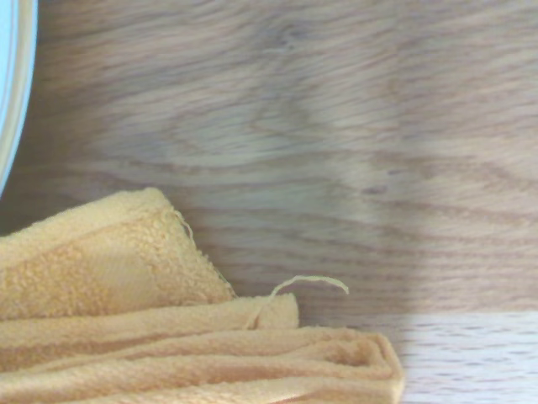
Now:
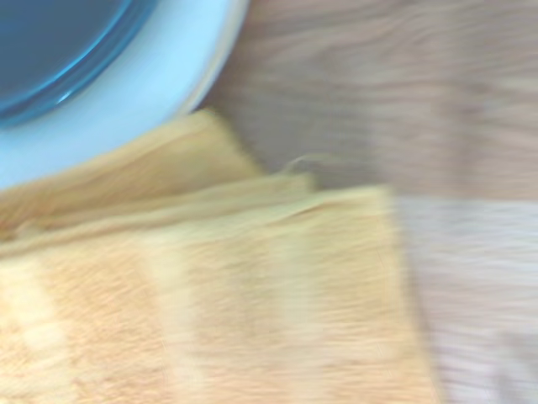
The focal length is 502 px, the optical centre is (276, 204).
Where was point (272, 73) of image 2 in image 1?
[90, 174]
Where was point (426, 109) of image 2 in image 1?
[294, 206]
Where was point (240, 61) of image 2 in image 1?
[46, 161]
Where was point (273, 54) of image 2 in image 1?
[88, 148]
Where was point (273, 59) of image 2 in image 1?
[89, 154]
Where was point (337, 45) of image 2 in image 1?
[170, 129]
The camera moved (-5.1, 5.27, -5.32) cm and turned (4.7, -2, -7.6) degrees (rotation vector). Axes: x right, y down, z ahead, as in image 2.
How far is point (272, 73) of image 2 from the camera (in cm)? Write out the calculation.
Same point in image 1: (90, 174)
Lens distortion: small
Without the rotation = (90, 174) rotated by (-4.7, 2, 7.6) degrees = (113, 192)
Parallax in x = 113 − 272 = -159 px
Pixels from centre = 113 − 276 = -163 px
Depth = (focal length × move right − pixels from centre × move ahead) / parallax = (502 × (-5.1) − (-163) × (-5.32)) / (-159) = (-2560.2 − 867.16) / (-159) = -3427.36 / (-159) = 21.6 cm
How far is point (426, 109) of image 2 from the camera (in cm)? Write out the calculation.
Same point in image 1: (294, 206)
Lens distortion: small
Without the rotation = (294, 206) rotated by (-4.7, 2, 7.6) degrees = (308, 251)
Parallax in y = 251 − 109 = 142 px
Pixels from centre = 251 − 204 = 47 px
Depth = (focal length × move down − pixels from centre × move ahead) / parallax = (502 × 5.27 − 47 × (-5.32)) / 142 = (2645.54 − (-250.04)) / 142 = 2895.58 / 142 = 20.4 cm
